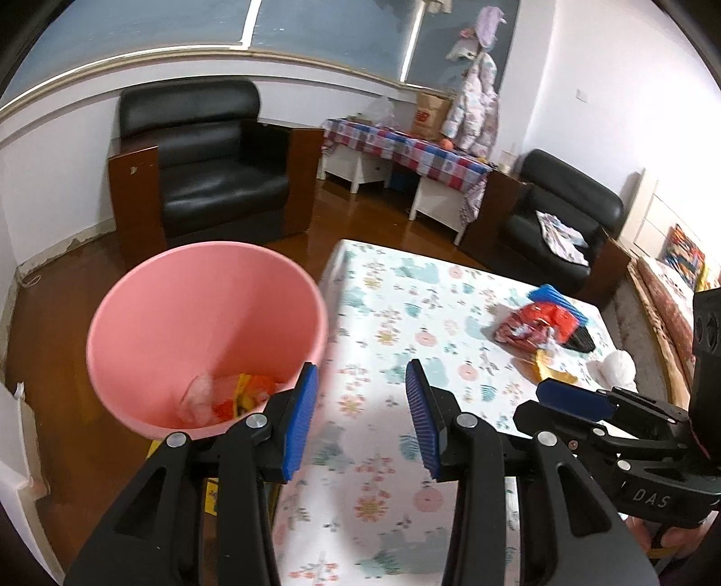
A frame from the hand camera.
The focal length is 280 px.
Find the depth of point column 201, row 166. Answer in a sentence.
The camera is separated from point column 201, row 166 by 1.01 metres.

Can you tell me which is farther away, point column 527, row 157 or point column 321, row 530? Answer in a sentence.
Of point column 527, row 157 and point column 321, row 530, the more distant from the viewpoint is point column 527, row 157.

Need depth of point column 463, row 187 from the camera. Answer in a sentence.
The distance between the lens and point column 463, row 187 is 1.42 metres.

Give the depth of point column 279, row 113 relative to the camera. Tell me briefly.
Point column 279, row 113 is at a depth of 1.49 metres.

